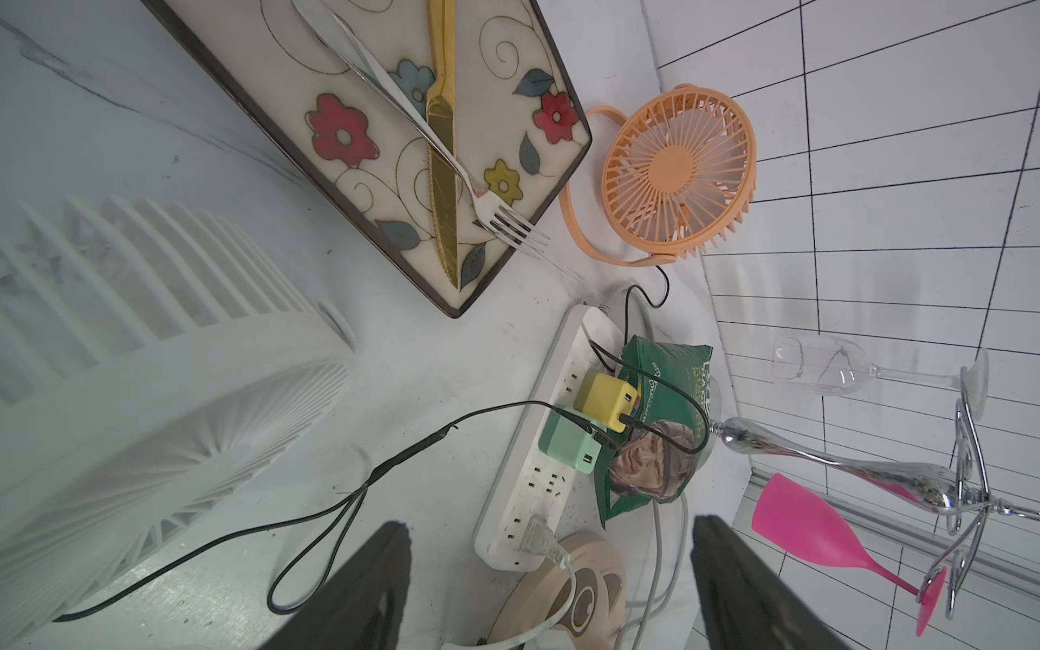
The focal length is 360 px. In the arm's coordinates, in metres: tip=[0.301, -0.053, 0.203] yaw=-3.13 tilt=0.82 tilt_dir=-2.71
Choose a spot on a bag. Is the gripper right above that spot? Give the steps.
Bag: pixel (676, 366)
Spot straight below the gripper: (317, 373)
Error right in the picture ≈ 0.309 m
Error up in the picture ≈ -0.039 m
Picture right, in the arm's axes = (cos(yaw), sin(yaw)) = (cos(-3.13), sin(-3.13)) = (-1.000, -0.012)
Picture up, in the arm's axes = (-sin(yaw), cos(yaw)) = (0.012, -1.000)
Move = error right × picture right + error up × picture up = 0.309 × (-1.000, -0.012) + (-0.039) × (0.012, -1.000) = (-0.309, 0.035) m
Goal = tip + move = (0.301, -0.053) + (-0.309, 0.035) = (-0.008, -0.018) m
Length of the move = √((-0.309)² + 0.035²) = 0.311 m
Lined up (within 0.02 m)? 0.311 ≥ 0.02, so no
